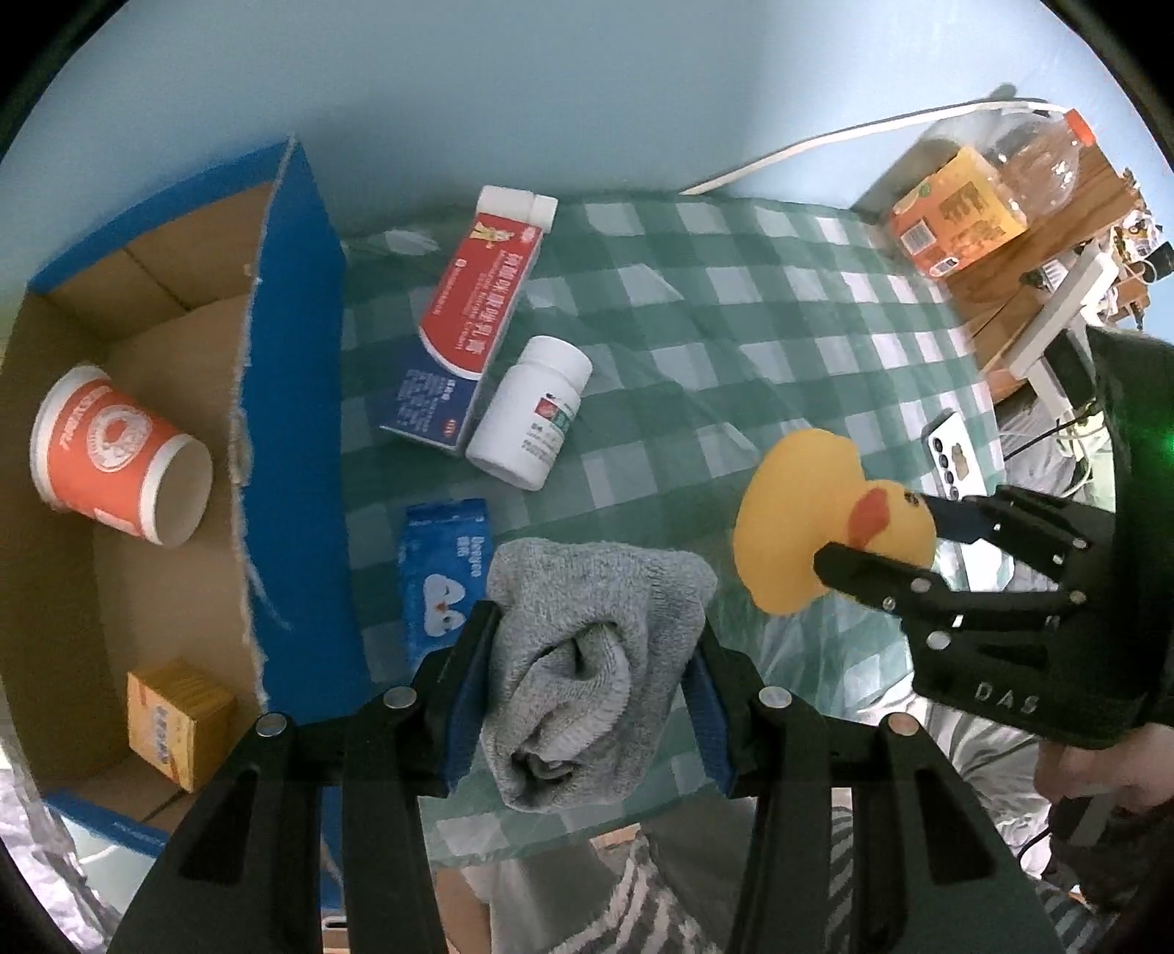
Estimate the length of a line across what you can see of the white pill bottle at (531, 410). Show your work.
True size ≈ 4.0 cm
Endpoints: (495, 392), (569, 429)
Apparent size = √((569 - 495)² + (429 - 392)²) = 83 px
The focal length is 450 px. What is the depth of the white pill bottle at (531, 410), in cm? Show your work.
Depth = focal length · true size / apparent size = 450 · 4.0 / 83 = 21.7 cm
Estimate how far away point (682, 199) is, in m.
0.263
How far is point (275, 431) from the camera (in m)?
0.137
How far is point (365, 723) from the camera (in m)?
0.065
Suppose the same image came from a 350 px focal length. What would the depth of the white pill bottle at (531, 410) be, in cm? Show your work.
Depth = focal length · true size / apparent size = 350 · 4.0 / 83 = 16.9 cm
